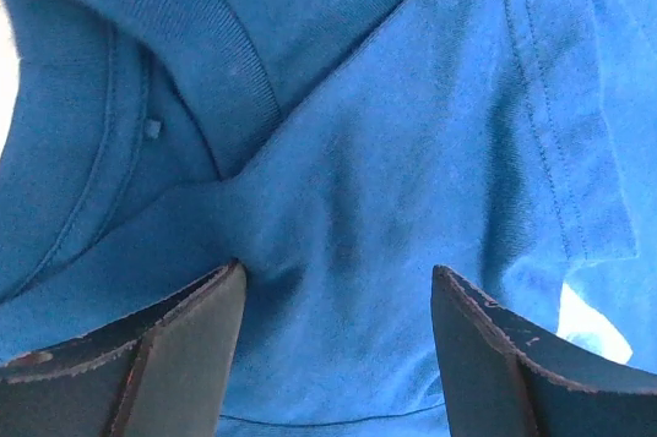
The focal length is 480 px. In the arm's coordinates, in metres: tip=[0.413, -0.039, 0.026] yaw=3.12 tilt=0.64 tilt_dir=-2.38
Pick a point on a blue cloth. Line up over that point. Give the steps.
Blue cloth: pixel (347, 107)
Spot straight below the gripper: (318, 257)
Gap right in the picture ~ 0.011 m
Gap up in the picture ~ 0.048 m
Picture right, in the arm's axes = (cos(yaw), sin(yaw)) = (cos(3.12), sin(3.12)) = (-1.000, 0.022)
Picture up, in the arm's axes = (-sin(yaw), cos(yaw)) = (-0.022, -1.000)
Move = gap right * picture right + gap up * picture up = 0.011 * (-1.000, 0.022) + 0.048 * (-0.022, -1.000) = (-0.012, -0.048) m
Goal = tip + move = (0.413, -0.039) + (-0.012, -0.048) = (0.401, -0.087) m
Length of the move = sqrt((-0.012)**2 + (-0.048)**2) = 0.049 m
Lined up already (within 0.02 m)? 0.049 >= 0.02, so no
